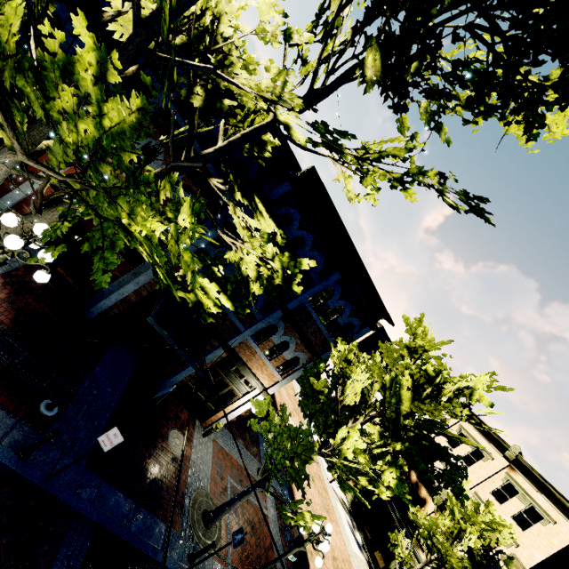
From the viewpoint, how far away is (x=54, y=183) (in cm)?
546

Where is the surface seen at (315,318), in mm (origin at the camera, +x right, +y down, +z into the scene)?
(1296, 1447, 12023)

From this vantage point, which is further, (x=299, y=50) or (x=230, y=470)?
(x=230, y=470)

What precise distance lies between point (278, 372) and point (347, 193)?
27.1 ft

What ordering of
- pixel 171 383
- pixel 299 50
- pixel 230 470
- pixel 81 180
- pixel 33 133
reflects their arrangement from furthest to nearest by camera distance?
1. pixel 230 470
2. pixel 171 383
3. pixel 299 50
4. pixel 33 133
5. pixel 81 180

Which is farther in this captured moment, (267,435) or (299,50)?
(267,435)

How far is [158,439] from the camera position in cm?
999

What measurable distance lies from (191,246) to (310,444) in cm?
763

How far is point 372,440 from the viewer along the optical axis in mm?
25984

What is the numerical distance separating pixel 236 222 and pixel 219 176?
4.15 meters

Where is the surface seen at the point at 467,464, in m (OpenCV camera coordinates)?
(16.05, 15.82, 25.00)

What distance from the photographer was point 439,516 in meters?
18.8

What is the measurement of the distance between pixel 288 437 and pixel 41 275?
823cm

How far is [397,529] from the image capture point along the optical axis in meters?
23.6

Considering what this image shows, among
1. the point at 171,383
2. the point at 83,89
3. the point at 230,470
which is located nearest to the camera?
the point at 83,89

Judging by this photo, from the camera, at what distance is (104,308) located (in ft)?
33.9

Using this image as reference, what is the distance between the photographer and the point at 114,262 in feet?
11.9

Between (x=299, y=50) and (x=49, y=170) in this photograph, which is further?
(x=299, y=50)

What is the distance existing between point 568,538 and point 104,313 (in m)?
30.9

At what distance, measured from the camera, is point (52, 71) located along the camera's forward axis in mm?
3844

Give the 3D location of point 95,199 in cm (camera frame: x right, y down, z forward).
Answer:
(-284, -128, 427)

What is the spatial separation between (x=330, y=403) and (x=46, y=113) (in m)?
10.3

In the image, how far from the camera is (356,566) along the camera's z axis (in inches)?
792
